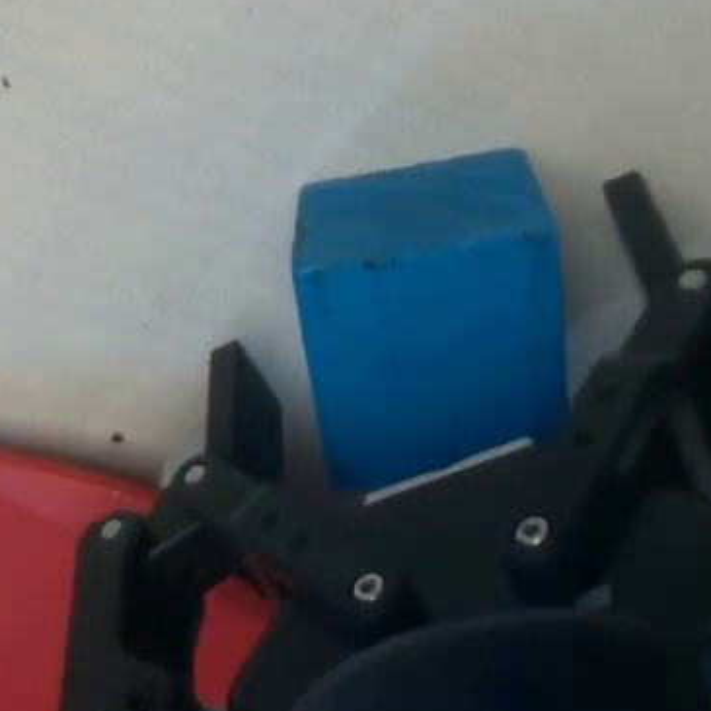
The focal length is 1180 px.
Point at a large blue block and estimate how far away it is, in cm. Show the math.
Pixel: (423, 263)
Opposite edges: (303, 342), (561, 297)
Apparent span = √((561 - 303)² + (342 - 297)²) = 262 px
True span ≈ 4.7 cm
Depth = focal length · true span / apparent span = 1180 · 4.7 / 262 = 21.2 cm
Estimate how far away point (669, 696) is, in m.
0.114
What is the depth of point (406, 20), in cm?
23.9
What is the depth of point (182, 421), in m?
0.289
